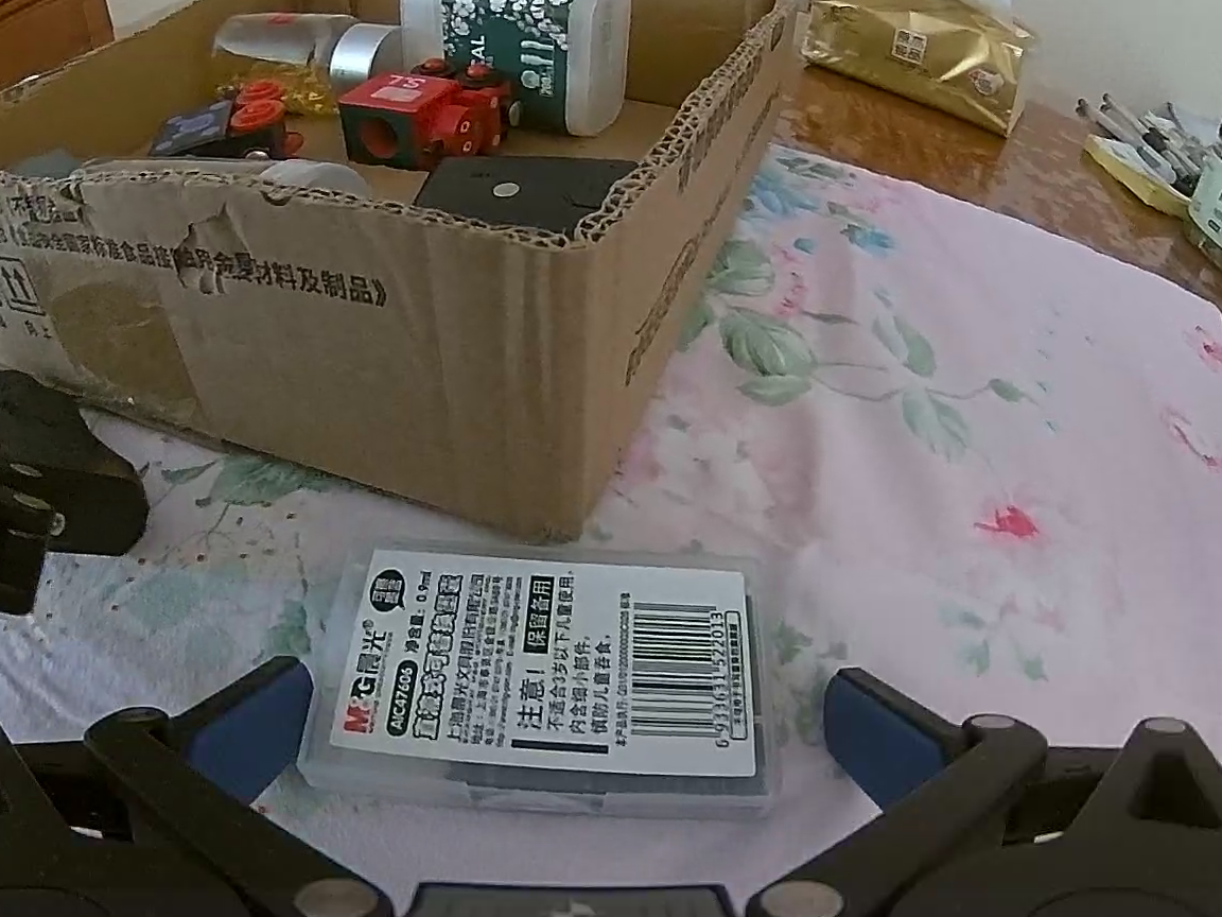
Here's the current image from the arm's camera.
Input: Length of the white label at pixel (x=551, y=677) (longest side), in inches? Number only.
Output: 3.2
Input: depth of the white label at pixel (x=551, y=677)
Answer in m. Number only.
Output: 0.145
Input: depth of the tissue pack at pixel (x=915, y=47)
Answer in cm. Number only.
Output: 36.7
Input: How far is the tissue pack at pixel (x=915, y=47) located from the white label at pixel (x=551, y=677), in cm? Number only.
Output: 41.2
